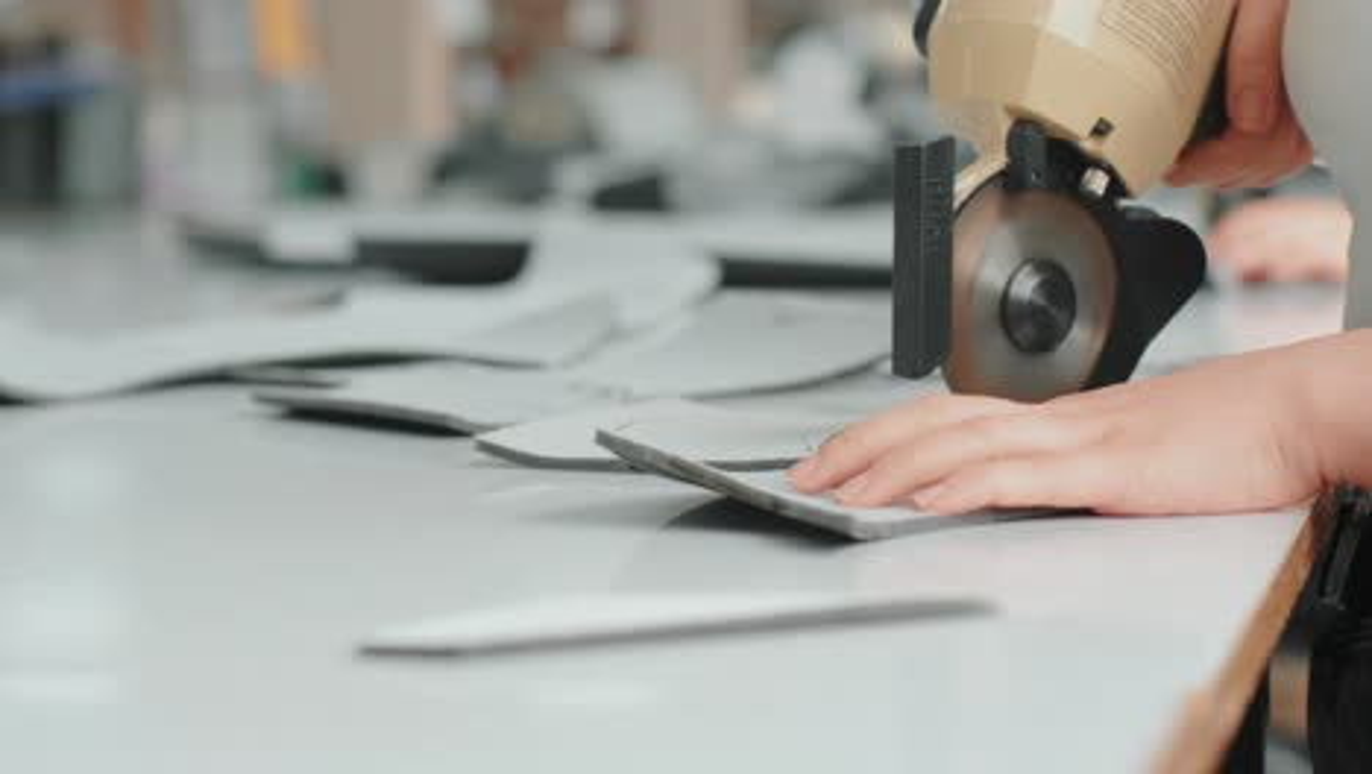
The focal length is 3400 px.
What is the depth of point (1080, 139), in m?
1.33
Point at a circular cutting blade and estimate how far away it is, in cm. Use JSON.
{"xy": [1001, 274], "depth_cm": 132.6}
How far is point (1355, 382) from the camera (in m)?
1.19
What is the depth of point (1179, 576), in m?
1.09
